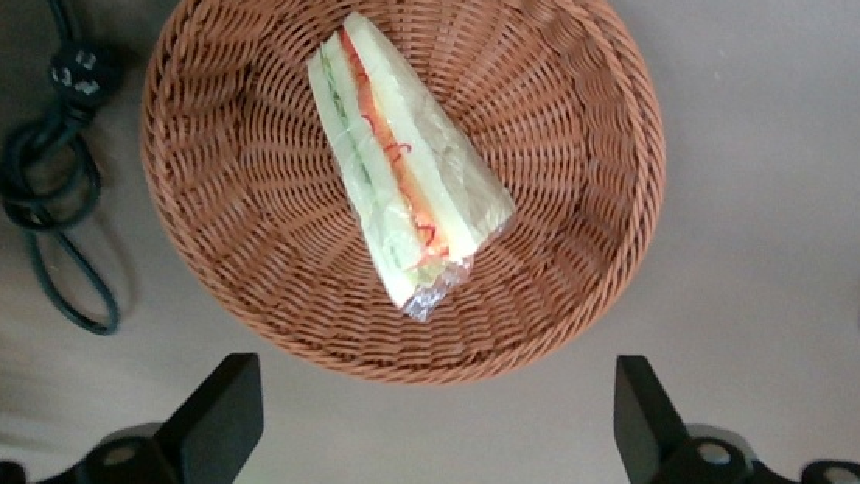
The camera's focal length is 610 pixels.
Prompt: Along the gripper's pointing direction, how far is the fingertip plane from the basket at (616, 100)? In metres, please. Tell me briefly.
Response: The basket at (616, 100): 0.172 metres.

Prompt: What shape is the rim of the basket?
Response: Round

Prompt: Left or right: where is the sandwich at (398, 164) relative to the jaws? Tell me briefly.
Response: Left, I think.

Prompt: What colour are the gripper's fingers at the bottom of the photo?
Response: Black

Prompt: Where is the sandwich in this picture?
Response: The sandwich is in the wicker basket.

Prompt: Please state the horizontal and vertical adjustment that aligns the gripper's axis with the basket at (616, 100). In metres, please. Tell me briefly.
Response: Shift it 0.082 metres right and 0.062 metres up.

